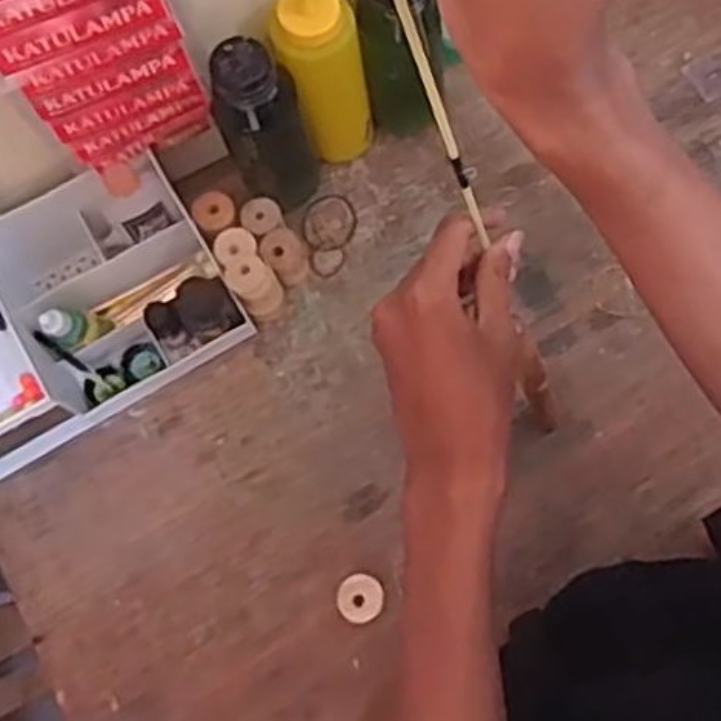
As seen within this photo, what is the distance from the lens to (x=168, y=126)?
27.92 inches

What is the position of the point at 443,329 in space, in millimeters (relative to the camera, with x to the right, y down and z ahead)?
(42, -16, 469)

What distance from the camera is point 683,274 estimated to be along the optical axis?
0.357 m

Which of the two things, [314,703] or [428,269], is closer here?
[428,269]

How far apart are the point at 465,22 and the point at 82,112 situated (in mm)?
405

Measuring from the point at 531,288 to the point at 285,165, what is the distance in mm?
218

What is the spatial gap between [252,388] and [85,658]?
0.227 m

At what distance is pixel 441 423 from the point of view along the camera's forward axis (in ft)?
1.555

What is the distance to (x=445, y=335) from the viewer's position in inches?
18.44

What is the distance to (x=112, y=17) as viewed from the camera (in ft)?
1.828

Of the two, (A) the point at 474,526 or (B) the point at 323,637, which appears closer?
(A) the point at 474,526

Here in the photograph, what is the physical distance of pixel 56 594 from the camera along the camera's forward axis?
0.754 m

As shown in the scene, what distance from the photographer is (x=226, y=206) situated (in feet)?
2.496

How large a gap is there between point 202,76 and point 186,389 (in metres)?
0.250

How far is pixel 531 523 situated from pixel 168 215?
0.358 metres

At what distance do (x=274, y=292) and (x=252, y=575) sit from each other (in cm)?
21.3

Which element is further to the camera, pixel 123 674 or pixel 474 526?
pixel 123 674

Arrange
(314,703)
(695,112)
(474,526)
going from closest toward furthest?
(474,526) < (314,703) < (695,112)

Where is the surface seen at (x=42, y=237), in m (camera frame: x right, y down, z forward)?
(-0.253, -0.102, 0.801)

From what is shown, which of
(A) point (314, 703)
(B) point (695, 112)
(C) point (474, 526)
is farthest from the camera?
(B) point (695, 112)

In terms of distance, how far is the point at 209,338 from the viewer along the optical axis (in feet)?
2.514

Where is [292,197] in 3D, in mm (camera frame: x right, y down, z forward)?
(-52, -131, 764)

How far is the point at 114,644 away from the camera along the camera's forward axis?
0.749m
